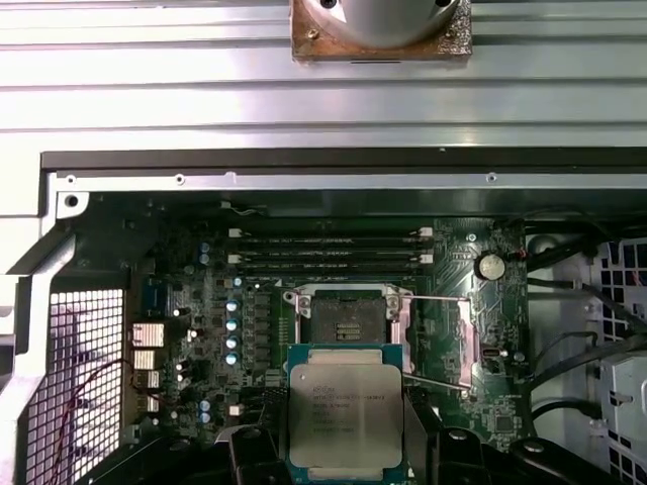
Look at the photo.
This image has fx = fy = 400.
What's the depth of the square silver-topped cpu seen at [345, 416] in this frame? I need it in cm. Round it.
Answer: 15 cm
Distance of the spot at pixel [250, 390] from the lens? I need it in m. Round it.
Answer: 0.31 m
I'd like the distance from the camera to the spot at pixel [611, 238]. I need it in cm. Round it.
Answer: 31 cm
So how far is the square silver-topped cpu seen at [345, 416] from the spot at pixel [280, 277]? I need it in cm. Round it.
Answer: 18 cm
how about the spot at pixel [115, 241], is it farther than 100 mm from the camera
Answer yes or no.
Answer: Yes
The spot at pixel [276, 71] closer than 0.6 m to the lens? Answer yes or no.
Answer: Yes
